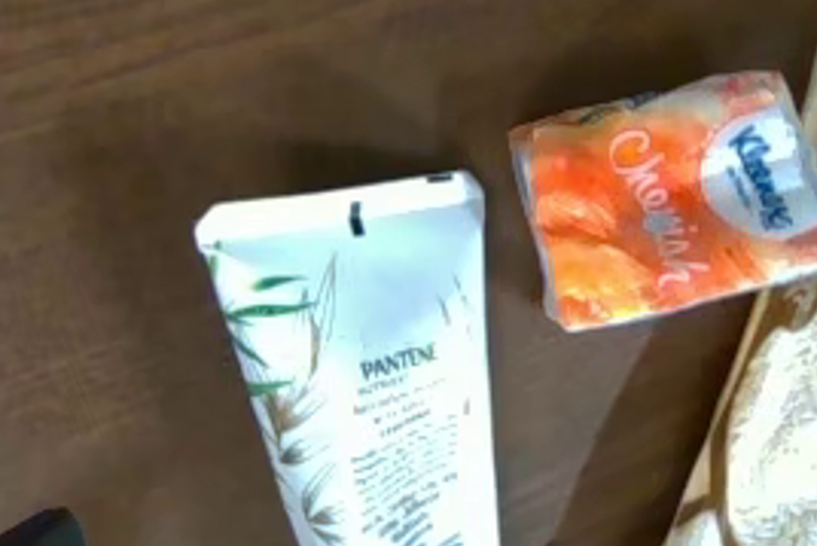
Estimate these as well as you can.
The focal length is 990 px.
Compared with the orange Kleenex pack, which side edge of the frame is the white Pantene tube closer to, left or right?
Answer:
left
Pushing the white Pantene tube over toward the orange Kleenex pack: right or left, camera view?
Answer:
right
